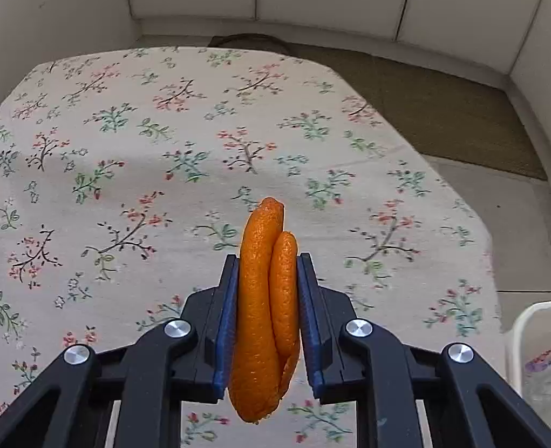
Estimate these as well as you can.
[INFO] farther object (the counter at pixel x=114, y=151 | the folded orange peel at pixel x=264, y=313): The counter
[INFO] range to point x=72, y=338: 7.6 in
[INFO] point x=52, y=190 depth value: 9.8 in
